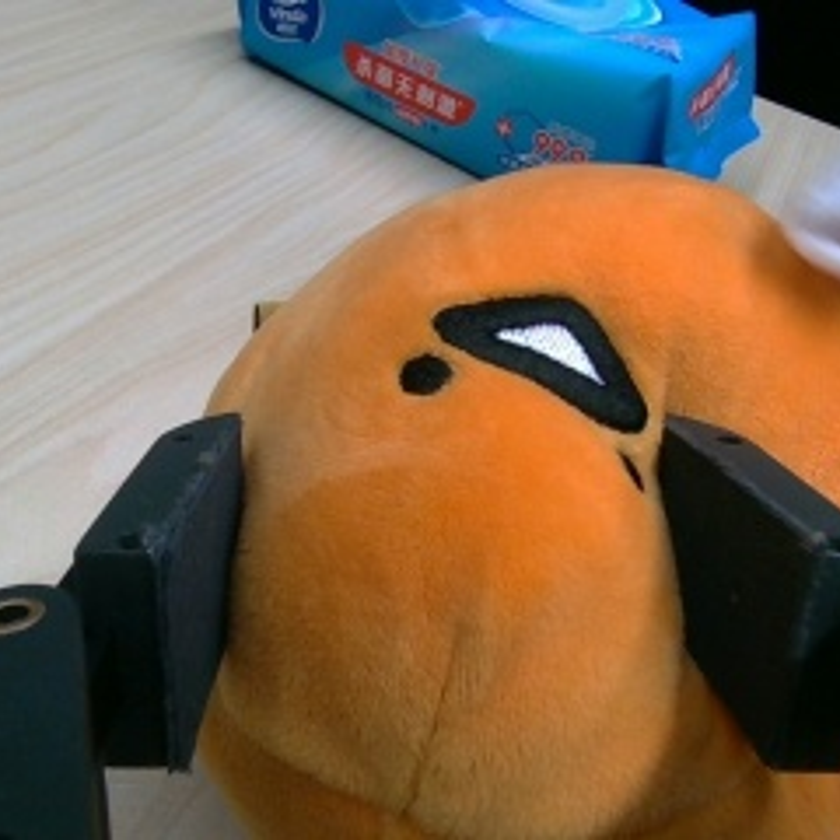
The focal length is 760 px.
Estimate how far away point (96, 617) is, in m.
0.066
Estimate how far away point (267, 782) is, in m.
0.081
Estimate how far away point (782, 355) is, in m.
0.087
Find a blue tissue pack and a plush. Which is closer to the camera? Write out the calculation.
Blue tissue pack: pixel (519, 82), depth ≈ 26.8 cm
Plush: pixel (463, 694), depth ≈ 6.9 cm
Comparison: 6.9 < 26.8
Closer: plush
